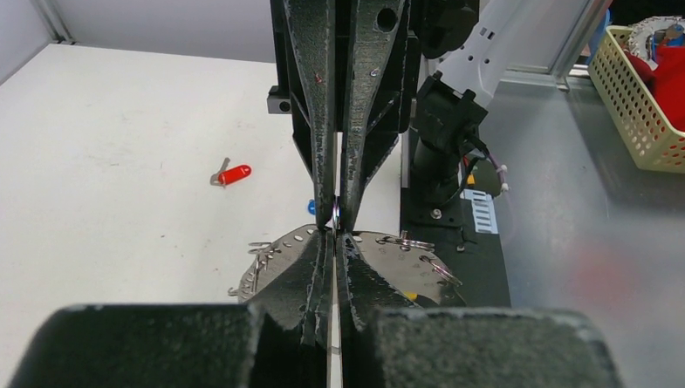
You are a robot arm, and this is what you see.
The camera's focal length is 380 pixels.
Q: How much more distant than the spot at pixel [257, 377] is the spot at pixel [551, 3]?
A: 35.9 cm
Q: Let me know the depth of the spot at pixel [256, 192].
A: 51.7 cm
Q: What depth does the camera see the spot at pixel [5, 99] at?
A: 61.2 cm
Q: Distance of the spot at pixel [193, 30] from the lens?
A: 74.8 cm
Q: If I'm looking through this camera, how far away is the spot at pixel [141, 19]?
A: 73.9 cm
